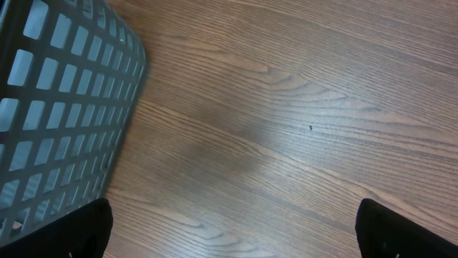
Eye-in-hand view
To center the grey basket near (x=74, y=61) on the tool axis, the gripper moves 147 mm left and 34 mm up.
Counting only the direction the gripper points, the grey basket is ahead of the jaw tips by 153 mm.
